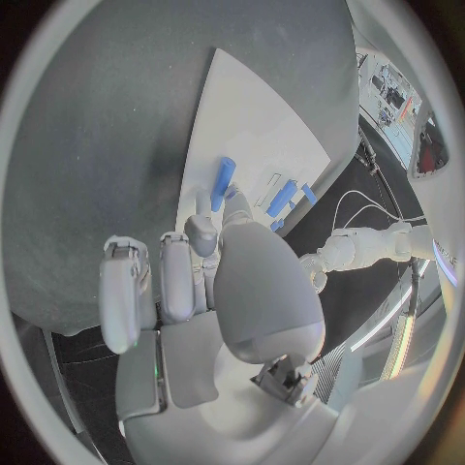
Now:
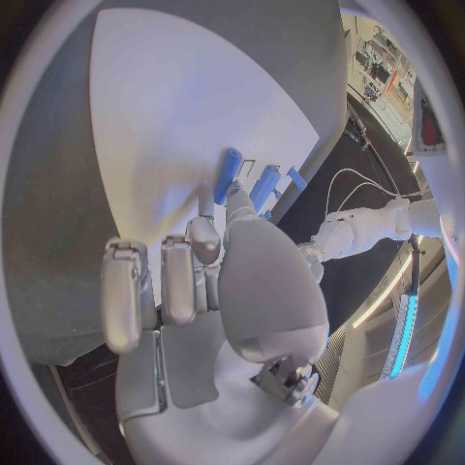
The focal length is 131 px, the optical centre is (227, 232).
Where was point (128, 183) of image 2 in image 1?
[201, 172]
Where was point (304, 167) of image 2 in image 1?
[316, 184]
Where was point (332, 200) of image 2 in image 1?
[339, 217]
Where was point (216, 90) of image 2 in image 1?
[266, 125]
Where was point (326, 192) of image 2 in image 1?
[334, 210]
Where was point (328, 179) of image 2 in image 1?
[337, 198]
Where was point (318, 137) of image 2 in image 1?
[329, 159]
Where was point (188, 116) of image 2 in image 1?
[247, 138]
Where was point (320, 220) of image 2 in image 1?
[327, 235]
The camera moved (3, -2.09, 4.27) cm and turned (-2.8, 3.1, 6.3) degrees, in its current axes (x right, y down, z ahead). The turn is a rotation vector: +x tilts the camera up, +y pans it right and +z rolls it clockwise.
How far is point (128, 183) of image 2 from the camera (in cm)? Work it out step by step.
Match in image 1: (201, 172)
Lens distortion: too large to triangulate
Depth ≈ 7.0 cm
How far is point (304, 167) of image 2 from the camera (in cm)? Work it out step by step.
Match in image 1: (316, 184)
Lens distortion: too large to triangulate
Depth ≈ 33.0 cm
